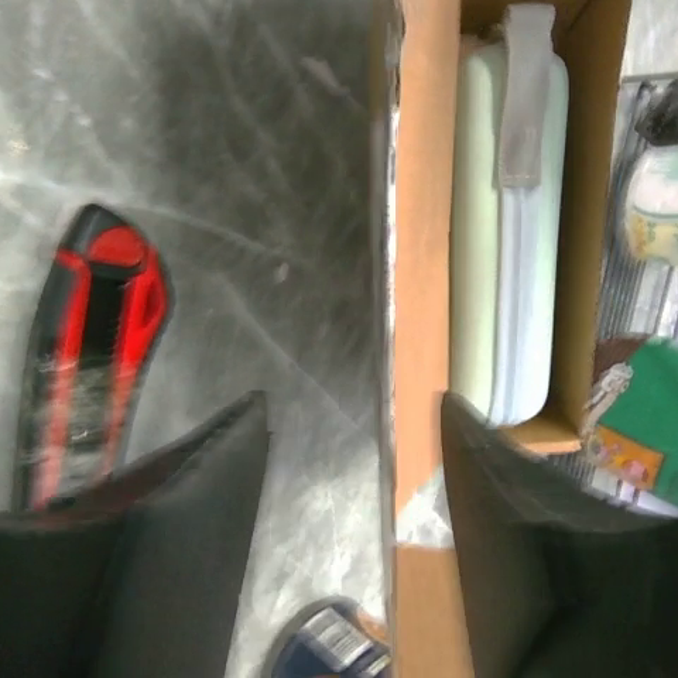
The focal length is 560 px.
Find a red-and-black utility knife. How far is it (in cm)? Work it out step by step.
Location: (88, 362)
Edge pixels: (29, 347), (139, 386)
Apparent span = sqrt((139 - 29)^2 + (386 - 347)^2) = 117 px
True span ≈ 3.7 cm
Distance = focal length * true span / apparent span = 560 * 3.7 / 117 = 17.7 cm
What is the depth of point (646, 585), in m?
0.040
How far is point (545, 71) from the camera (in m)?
0.217
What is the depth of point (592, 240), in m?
0.254
